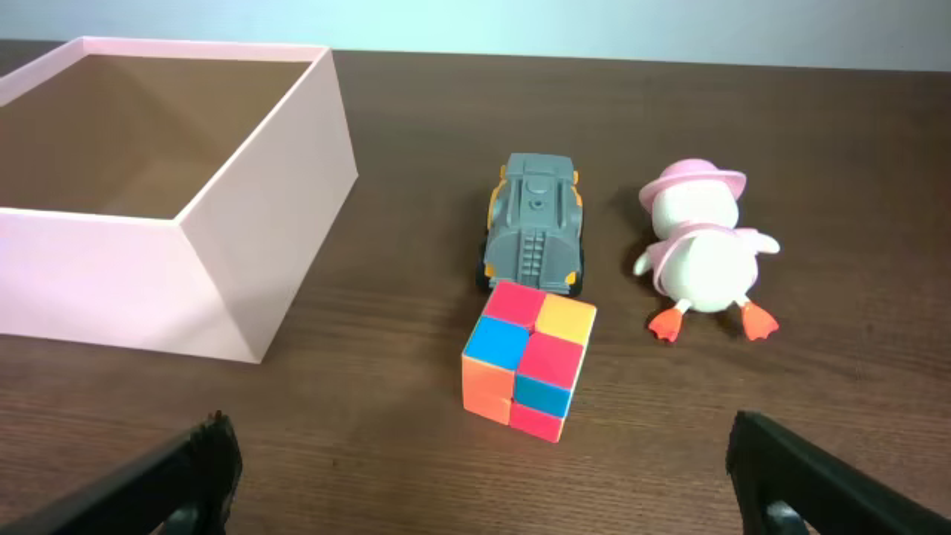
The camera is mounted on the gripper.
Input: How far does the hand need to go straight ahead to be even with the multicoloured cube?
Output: ~10.3 cm
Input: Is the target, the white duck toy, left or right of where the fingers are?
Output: right
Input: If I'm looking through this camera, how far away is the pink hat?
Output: ~30.9 cm
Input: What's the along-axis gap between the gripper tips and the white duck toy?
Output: ~17.4 cm
